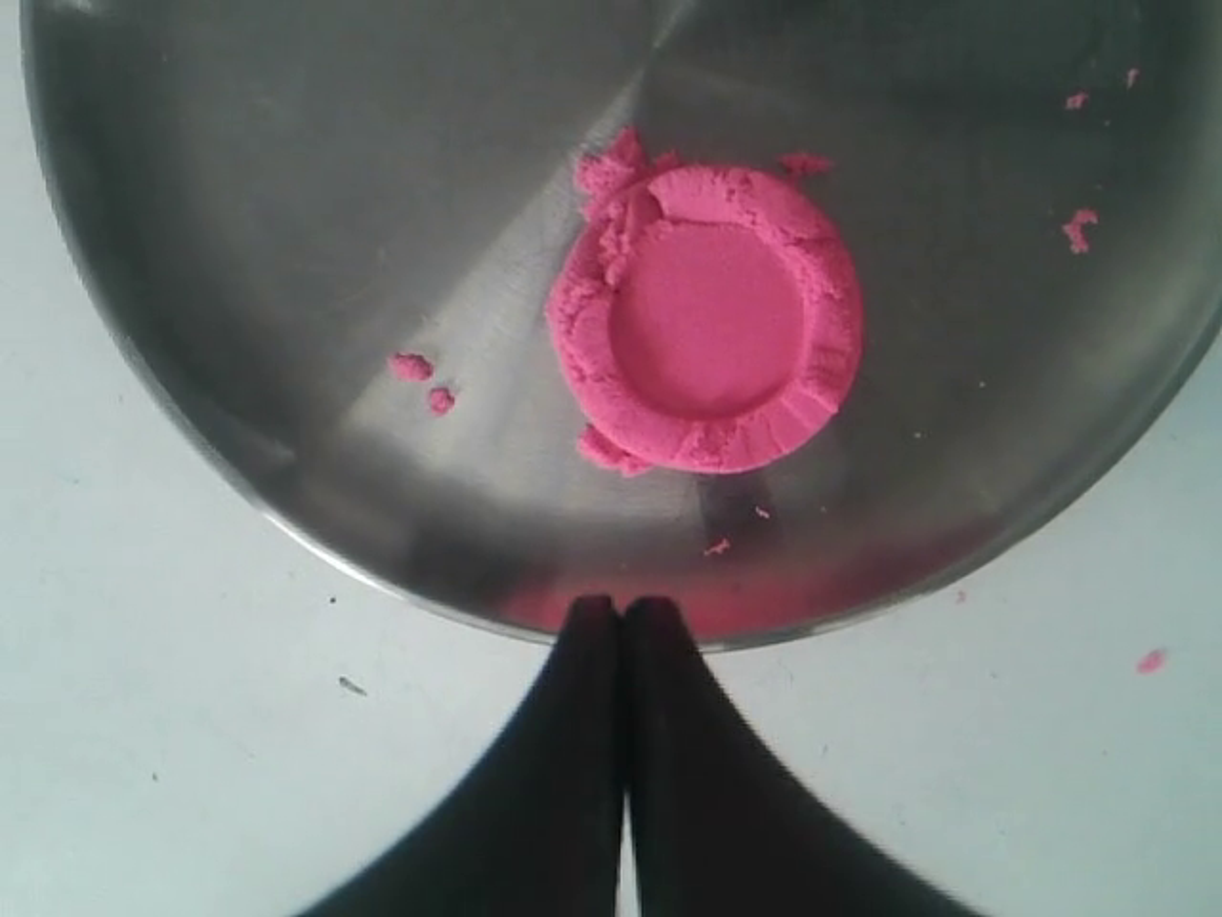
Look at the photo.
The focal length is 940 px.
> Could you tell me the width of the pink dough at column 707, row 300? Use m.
Around 0.062 m across.
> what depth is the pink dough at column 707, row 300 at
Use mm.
Depth: 188 mm.
